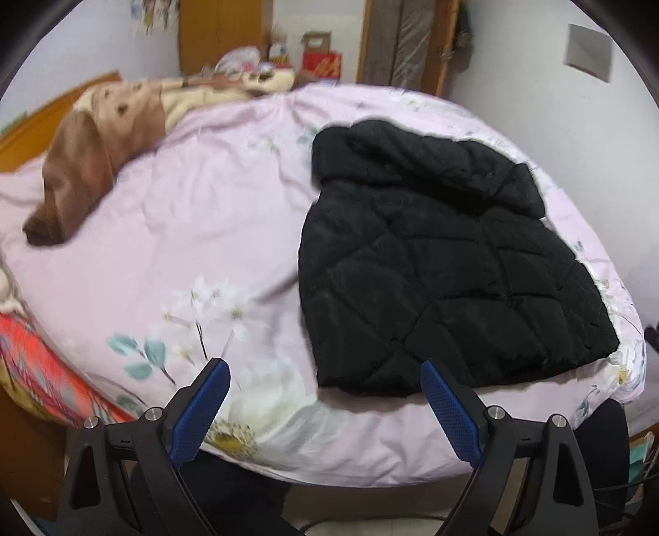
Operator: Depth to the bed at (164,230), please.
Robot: 33.2 cm
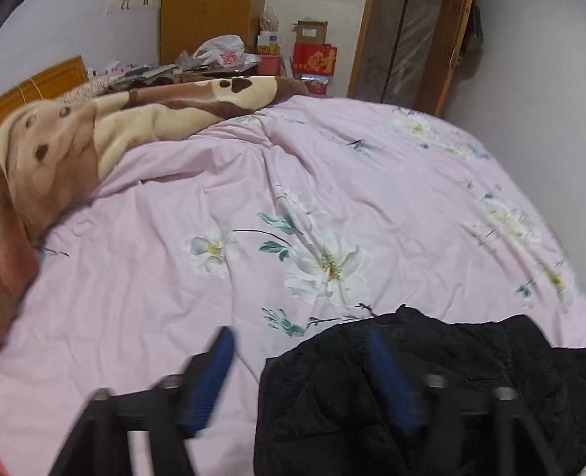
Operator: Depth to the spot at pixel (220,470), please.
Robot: 17.8 cm
